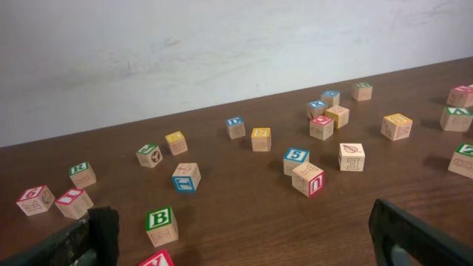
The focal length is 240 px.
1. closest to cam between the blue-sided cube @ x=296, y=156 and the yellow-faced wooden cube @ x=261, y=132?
the blue-sided cube
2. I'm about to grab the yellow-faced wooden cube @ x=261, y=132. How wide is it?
0.033m
